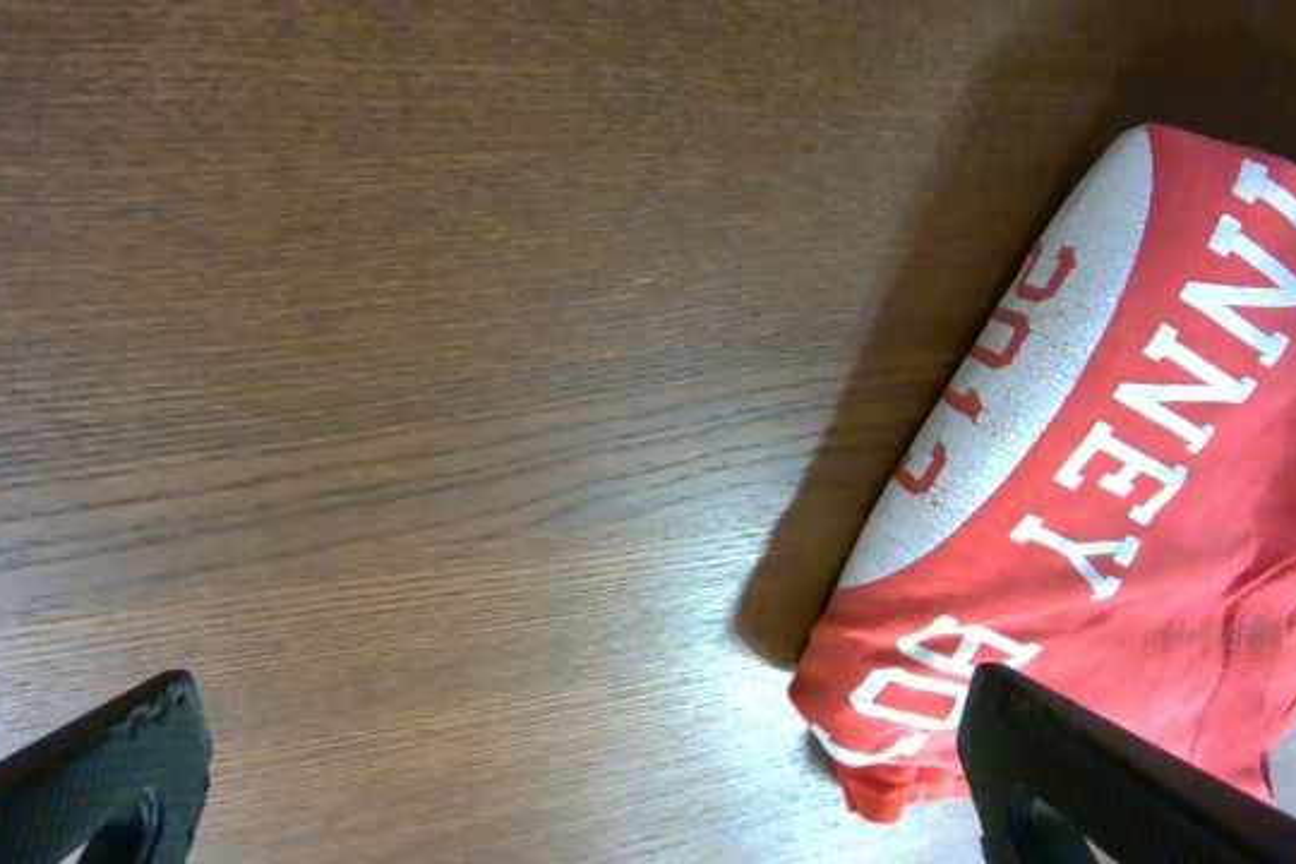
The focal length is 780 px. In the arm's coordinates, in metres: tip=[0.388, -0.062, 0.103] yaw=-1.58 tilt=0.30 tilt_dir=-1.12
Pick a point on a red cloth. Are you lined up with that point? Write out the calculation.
Red cloth: at (1107, 548)
Where the gripper would land: (466, 429)
Offset right in the picture ≈ 0.188 m
Offset up in the picture ≈ -0.044 m
Picture right, in the arm's axes = (cos(yaw), sin(yaw)) = (cos(-1.58), sin(-1.58)) = (-0.009, -1.000)
Picture up, in the arm's axes = (-sin(yaw), cos(yaw)) = (1.000, -0.009)
Move = offset right × picture right + offset up × picture up = 0.188 × (-0.009, -1.000) + (-0.044) × (1.000, -0.009) = (-0.046, -0.188) m
Target = tip + move = (0.388, -0.062) + (-0.046, -0.188) = (0.342, -0.250) m
Distance to move = √((-0.046)² + (-0.188)²) = 0.194 m
Lined up (within 0.02 m)? 0.194 ≥ 0.02, so no
